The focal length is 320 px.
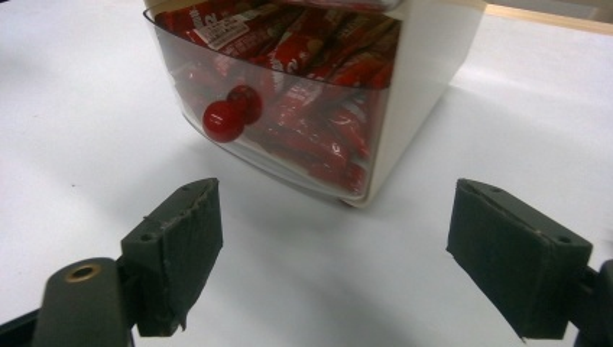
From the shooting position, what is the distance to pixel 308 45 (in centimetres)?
15.6

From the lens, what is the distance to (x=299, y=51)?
0.15 m

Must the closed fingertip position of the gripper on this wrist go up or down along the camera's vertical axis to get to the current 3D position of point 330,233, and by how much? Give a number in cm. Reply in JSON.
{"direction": "down", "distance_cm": 2.3}

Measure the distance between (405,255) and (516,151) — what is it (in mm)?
107

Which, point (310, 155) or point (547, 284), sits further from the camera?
point (310, 155)

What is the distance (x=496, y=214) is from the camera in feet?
0.25

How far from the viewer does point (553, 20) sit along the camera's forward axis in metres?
0.31

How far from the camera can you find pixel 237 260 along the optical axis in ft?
0.49

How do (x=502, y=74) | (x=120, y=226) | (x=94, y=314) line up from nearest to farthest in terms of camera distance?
(x=94, y=314) < (x=120, y=226) < (x=502, y=74)

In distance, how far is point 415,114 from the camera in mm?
154

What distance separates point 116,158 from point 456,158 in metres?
0.21

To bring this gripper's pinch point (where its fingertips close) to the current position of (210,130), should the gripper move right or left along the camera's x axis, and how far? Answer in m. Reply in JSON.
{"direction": "left", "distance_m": 0.048}

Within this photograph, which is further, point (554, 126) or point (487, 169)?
point (554, 126)

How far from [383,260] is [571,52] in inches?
10.71

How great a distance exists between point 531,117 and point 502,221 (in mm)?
183

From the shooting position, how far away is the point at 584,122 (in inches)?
8.22

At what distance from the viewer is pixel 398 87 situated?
0.337 feet

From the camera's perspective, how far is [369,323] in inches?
5.08

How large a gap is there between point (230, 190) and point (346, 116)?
0.288 ft

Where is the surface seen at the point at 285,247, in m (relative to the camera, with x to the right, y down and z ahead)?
(-0.010, 0.036, 0.153)

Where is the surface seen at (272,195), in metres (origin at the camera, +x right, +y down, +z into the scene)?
(-0.018, 0.012, 0.174)

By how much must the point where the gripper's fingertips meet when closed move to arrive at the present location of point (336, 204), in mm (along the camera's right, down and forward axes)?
(7, 10, 56)

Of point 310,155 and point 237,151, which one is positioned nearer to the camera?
point 310,155

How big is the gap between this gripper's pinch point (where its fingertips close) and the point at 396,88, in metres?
0.04

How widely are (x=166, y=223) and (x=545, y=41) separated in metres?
0.36

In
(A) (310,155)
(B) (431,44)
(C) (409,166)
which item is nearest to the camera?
(B) (431,44)

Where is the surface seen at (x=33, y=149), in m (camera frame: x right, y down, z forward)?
(-0.177, -0.016, 0.203)
